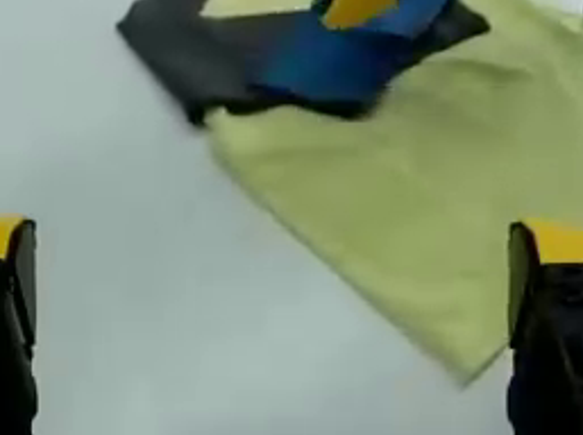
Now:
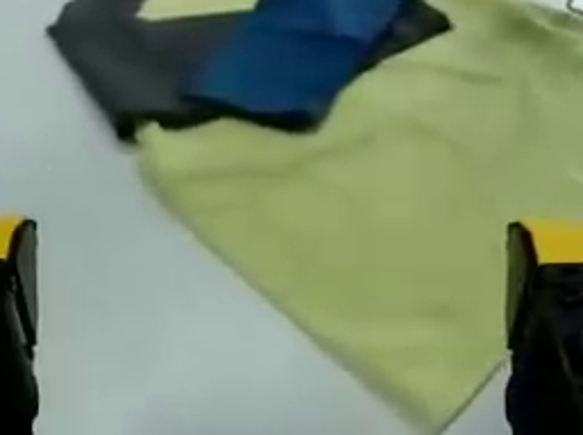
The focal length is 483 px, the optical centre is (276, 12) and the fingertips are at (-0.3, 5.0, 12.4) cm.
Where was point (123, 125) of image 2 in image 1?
[194, 111]
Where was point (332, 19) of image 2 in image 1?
[379, 19]
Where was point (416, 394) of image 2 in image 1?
[451, 347]
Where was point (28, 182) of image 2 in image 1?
[98, 164]
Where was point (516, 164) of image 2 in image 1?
[545, 152]
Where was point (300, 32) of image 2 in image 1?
[351, 31]
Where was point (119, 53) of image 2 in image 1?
[186, 47]
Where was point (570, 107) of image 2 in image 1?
out of view
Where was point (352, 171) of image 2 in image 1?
[401, 154]
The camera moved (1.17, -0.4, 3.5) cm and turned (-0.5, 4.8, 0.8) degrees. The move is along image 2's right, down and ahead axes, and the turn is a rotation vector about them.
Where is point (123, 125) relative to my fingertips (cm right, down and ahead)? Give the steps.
Same point in image 1: (194, 111)
Lens distortion: too large to triangulate
Estimated depth ≈ 27.4 cm
Right of the camera ≈ -9.2 cm
Down from the camera ≈ 6.8 cm
Offset = (right, down, depth) - fingertips = (-9.2, 6.8, 27.4) - (-0.3, 5.0, 12.4) = (-8.9, 1.8, 15.0) cm
Between the fingers? no
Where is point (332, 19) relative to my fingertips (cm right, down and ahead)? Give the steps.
Same point in image 1: (379, 19)
Lens distortion: small
With the camera's turn undone = (379, 19) rotated by (0.5, -4.8, -0.8) degrees = (337, 14)
Disparity in x = 337 - 332 = 5 px, too small to triangulate
Estimated depth ≈ 36.2 cm
Right of the camera = (x - centre x) × depth / focal length = (332 - 276) × 36.2 / 483 = 4.2 cm
Down from the camera = (y - centre y) × depth / focal length = (19 - 12) × 36.2 / 483 = 0.5 cm
Offset = (right, down, depth) - fingertips = (4.2, 0.5, 36.2) - (-0.3, 5.0, 12.4) = (4.5, -4.5, 23.8) cm
Between the fingers? no
